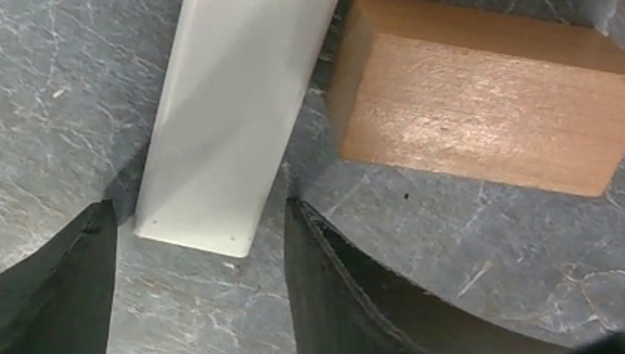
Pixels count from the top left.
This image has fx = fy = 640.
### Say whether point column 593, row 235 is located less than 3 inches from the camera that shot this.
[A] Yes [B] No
B

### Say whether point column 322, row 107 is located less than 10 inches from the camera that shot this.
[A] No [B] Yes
B

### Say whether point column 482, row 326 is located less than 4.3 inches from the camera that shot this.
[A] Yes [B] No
A

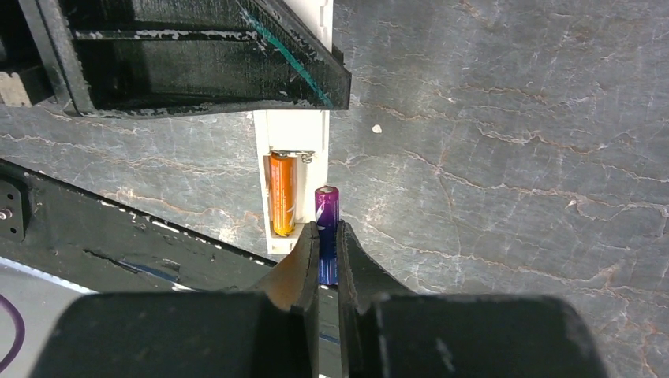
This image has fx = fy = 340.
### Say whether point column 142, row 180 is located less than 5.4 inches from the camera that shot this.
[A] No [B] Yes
A

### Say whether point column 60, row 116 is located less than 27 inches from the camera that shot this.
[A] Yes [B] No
A

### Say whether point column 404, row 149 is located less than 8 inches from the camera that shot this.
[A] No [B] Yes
A

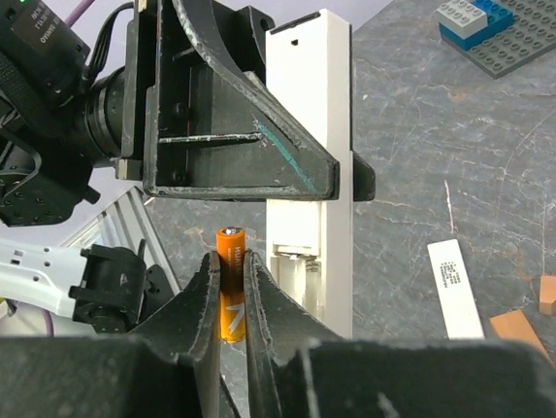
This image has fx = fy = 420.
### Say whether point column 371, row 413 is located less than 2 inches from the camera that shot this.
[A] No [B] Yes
B

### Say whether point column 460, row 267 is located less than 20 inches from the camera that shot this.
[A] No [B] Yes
B

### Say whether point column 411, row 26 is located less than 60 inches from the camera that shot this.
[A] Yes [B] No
A

